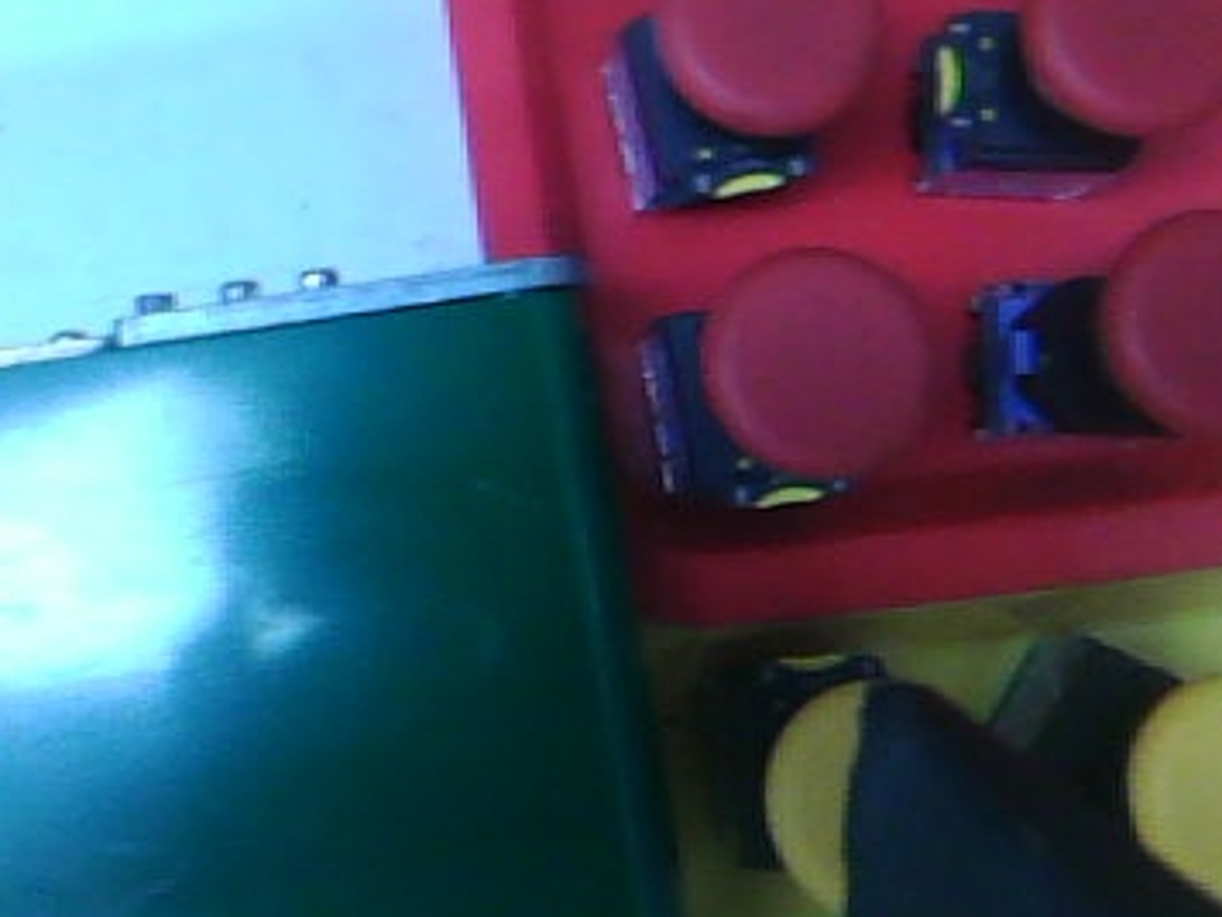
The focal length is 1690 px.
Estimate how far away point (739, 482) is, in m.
0.30
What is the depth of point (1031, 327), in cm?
32.3
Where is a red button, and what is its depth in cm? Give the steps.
Position in the image: (774, 8)
Endpoints: (657, 24), (880, 24)
Size in the image = 880 - 657 = 223 px
True size ~ 3.7 cm
Distance from the camera = focal length * true size / size in the image = 1690 * 3.7 / 223 = 28.0 cm
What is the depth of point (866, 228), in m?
0.35
